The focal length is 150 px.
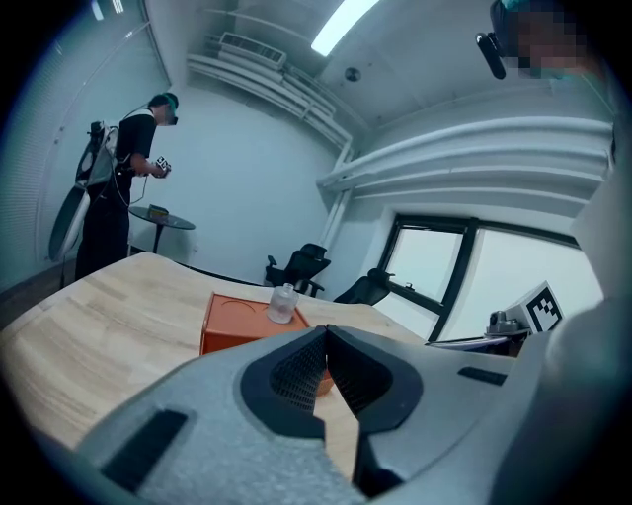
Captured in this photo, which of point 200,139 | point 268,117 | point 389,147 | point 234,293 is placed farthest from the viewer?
point 268,117

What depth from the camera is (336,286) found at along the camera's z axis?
1946mm

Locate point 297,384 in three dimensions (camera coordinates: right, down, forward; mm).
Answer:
(-12, 75, 68)

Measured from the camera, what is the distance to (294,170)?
210.8cm

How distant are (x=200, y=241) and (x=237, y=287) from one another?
5.675 feet

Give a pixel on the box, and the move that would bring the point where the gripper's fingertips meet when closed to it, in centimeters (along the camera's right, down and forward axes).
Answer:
[237, 322], offset (-18.0, 9.2, 16.4)

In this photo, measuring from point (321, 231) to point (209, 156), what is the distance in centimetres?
201.9

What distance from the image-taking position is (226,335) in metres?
0.227

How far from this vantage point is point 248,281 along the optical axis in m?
2.111

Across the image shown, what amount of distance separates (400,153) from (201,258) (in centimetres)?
259.9

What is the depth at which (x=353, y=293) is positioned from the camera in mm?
1476

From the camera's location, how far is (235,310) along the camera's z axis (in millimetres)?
311

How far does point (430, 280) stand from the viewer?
128.7 centimetres

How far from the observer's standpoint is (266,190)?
198.5cm

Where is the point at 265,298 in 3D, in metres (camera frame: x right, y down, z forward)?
(-0.226, 0.189, 0.585)

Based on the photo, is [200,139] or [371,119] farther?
[371,119]

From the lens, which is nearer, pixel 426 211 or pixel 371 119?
pixel 426 211

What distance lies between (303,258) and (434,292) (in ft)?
4.529
